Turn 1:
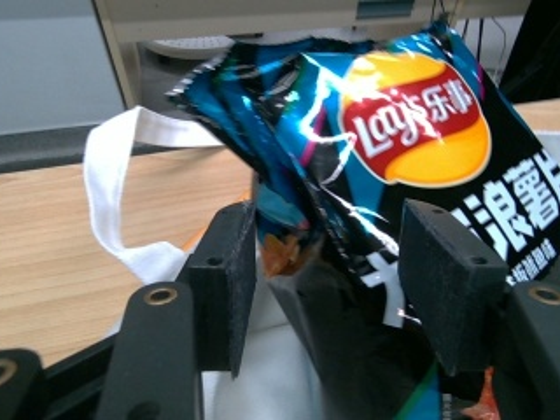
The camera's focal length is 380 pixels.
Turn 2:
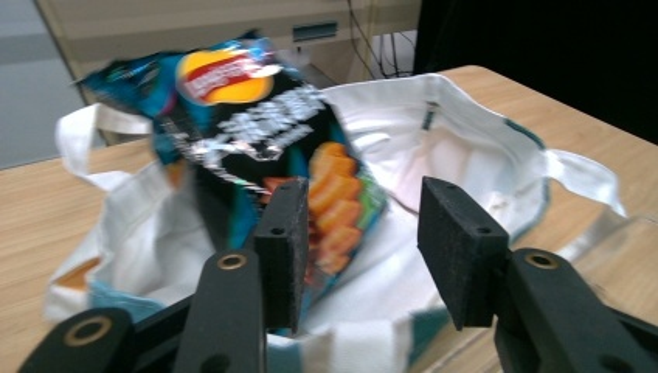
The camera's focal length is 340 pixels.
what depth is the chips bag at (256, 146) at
7.7 in.

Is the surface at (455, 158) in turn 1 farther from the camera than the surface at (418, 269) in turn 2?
No.

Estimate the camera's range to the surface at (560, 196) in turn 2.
14.1 in.

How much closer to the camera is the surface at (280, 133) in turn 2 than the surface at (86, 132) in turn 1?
42.5 in.

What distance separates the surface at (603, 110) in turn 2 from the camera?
42.0 in.

